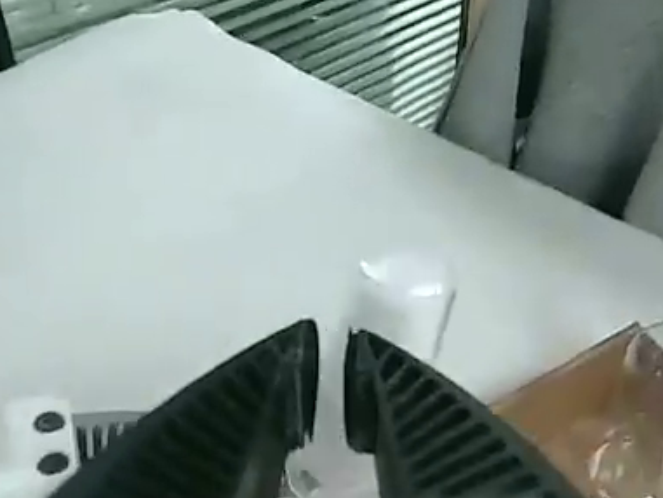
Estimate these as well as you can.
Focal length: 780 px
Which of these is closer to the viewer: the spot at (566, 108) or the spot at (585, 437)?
The spot at (585, 437) is closest.
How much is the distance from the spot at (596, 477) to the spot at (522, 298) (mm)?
Around 124 millimetres.
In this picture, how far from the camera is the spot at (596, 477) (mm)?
Close to 361 millimetres.
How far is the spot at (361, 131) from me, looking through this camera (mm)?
About 595 millimetres.
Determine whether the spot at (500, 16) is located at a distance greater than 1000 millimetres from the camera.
no
